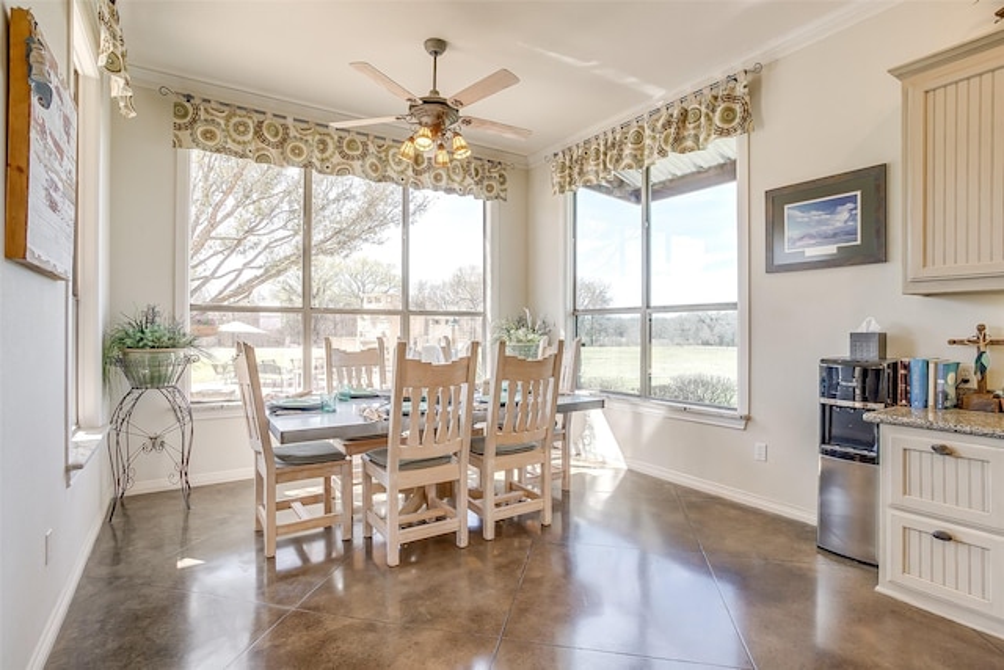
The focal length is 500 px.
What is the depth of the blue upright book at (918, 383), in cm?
247.5
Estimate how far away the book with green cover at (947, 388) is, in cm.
242.4
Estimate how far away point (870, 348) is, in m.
2.71
